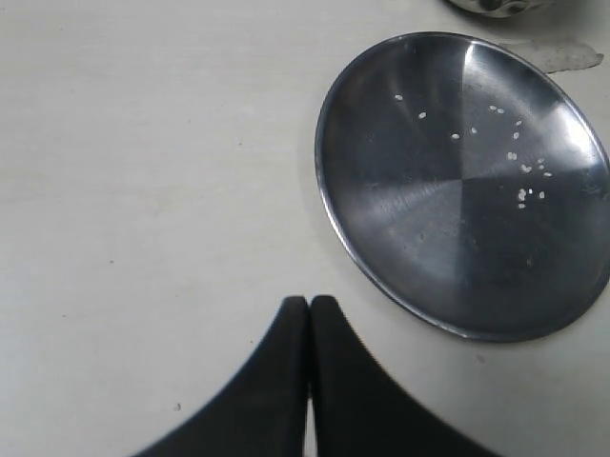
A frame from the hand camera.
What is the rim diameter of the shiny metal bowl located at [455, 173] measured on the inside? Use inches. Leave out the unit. 7.5
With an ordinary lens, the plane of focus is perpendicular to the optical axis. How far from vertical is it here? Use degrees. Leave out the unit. 66
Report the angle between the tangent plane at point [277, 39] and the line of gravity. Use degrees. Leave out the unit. 90
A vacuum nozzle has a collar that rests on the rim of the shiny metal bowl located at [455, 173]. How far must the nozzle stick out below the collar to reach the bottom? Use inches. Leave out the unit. 0.6
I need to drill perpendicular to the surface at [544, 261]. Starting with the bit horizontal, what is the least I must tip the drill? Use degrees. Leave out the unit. 82
